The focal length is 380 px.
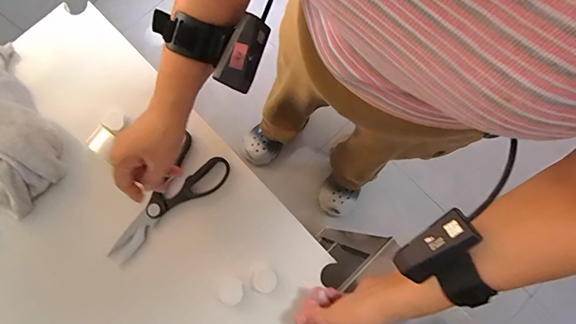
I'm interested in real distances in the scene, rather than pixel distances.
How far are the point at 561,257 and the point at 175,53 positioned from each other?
0.36 meters

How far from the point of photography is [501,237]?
0.33 metres

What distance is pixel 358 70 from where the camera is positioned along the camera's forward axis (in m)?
0.35

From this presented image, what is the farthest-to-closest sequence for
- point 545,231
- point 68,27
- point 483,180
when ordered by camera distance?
point 483,180 → point 68,27 → point 545,231

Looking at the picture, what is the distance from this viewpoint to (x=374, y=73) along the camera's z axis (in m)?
0.34

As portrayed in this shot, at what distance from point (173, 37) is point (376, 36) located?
0.19 m

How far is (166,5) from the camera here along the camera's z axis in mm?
1384

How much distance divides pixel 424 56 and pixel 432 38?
0.66 inches

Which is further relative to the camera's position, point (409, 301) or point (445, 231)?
point (409, 301)

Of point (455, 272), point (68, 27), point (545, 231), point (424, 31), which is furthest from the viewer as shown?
point (68, 27)

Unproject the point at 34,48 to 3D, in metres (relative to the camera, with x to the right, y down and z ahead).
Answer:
(-0.375, -0.168, 0.545)

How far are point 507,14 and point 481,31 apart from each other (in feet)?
0.05

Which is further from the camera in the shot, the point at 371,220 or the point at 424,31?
the point at 371,220

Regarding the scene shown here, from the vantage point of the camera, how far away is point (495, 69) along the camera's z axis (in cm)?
21.8

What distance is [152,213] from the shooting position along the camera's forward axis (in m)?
0.49

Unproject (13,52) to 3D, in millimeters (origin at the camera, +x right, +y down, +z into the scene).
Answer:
(-394, -158, 527)

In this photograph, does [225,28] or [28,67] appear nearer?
[225,28]

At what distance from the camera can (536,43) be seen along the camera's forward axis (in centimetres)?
19.6

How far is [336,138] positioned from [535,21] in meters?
1.12

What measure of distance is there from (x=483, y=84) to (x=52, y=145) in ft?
1.60

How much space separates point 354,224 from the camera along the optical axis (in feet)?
3.88

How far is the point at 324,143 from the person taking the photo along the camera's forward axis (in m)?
1.30

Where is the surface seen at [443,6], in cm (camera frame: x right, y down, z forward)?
(8.5, -8.5, 20.8)
